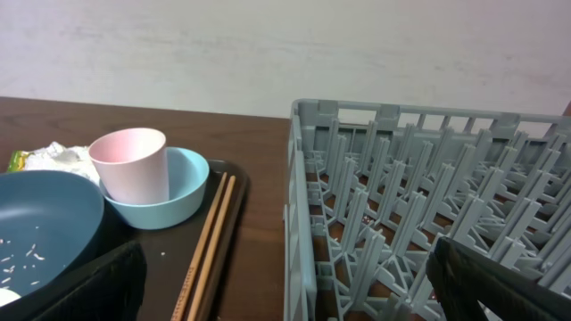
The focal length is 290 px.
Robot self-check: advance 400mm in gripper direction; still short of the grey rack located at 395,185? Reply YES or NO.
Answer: NO
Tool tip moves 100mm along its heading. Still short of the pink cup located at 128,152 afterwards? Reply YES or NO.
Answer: YES
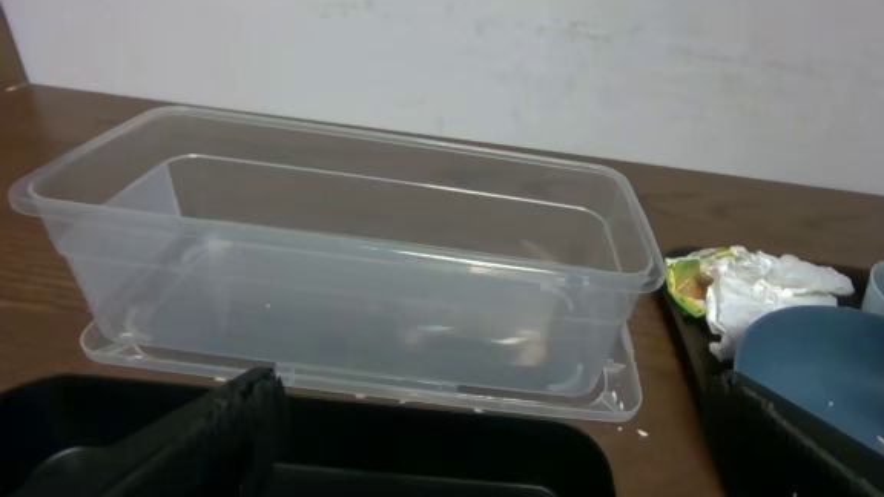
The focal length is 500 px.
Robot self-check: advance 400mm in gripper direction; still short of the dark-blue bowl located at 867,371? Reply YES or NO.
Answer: NO
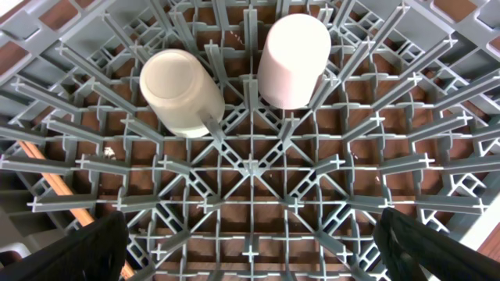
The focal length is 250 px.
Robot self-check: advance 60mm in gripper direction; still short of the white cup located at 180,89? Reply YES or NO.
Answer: YES
